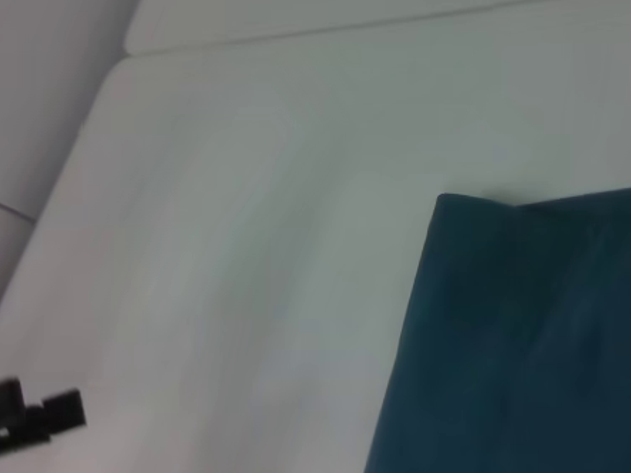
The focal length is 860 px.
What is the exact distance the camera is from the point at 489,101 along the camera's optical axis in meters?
0.451

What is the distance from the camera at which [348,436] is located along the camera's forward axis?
1.419 feet

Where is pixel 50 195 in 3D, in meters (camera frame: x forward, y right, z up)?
(0.794, -0.237, 0.037)

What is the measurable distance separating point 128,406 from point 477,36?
32.4 centimetres

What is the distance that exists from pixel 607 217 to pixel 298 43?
0.298 metres

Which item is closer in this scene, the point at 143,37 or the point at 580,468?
the point at 580,468

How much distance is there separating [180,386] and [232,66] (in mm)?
247

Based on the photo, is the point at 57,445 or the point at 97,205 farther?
the point at 97,205

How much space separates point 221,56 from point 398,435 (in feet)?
1.228

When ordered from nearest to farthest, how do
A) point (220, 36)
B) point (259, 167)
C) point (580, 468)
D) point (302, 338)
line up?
point (580, 468) < point (302, 338) < point (259, 167) < point (220, 36)

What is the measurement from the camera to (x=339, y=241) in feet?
1.619

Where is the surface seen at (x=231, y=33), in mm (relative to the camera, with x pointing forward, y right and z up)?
(673, -65, 159)

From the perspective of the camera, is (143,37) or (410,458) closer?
(410,458)

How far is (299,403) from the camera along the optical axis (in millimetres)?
466

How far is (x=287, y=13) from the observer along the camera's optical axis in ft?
2.063

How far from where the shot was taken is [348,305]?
18.41 inches

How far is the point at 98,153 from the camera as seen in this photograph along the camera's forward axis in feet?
2.483

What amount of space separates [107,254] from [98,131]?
5.80 inches

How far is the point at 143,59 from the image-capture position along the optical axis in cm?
77.0

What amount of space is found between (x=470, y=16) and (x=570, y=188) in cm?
14.3

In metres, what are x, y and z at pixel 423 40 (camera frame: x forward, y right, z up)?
(0.507, 0.064, 0.117)

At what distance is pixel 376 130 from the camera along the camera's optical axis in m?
0.507

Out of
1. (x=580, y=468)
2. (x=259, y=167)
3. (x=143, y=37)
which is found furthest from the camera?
(x=143, y=37)
